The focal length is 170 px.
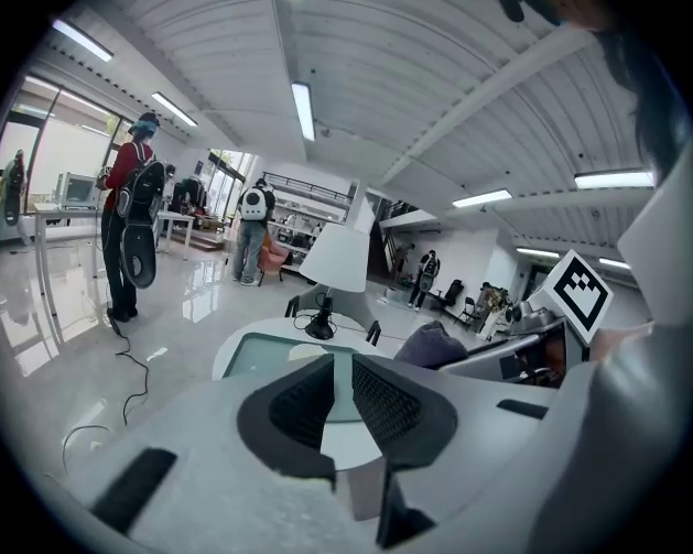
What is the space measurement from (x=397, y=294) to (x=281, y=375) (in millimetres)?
4435

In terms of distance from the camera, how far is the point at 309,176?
393.0cm

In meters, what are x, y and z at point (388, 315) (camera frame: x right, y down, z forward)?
(0.789, 0.729, 3.066)

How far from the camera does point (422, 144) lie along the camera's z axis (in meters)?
1.859

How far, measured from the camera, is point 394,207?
16.554 feet

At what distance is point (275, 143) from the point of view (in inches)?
111.29

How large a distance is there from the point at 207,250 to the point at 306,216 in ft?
7.366

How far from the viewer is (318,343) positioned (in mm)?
495

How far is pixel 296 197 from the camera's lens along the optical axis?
3.432 m

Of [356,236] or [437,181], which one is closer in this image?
[356,236]

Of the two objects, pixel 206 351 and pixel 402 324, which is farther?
pixel 402 324

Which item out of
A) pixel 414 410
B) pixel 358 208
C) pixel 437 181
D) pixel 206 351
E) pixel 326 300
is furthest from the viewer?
pixel 358 208

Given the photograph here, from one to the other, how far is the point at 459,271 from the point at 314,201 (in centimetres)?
435.0

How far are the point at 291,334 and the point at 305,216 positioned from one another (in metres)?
3.289

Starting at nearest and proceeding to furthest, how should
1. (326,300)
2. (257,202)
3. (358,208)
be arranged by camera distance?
(326,300) < (257,202) < (358,208)

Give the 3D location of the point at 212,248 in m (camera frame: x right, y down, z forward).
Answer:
(-2.871, -0.605, 2.969)

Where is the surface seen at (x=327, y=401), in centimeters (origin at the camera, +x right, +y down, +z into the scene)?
(-1.2, 8.0, 9.3)

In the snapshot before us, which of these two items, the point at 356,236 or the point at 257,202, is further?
the point at 257,202

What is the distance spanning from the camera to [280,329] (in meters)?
0.487

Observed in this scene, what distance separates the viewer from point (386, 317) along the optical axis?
115.40 inches

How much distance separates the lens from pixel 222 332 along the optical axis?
1175mm

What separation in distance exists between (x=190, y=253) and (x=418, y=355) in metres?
3.737

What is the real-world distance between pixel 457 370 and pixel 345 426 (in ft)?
0.832
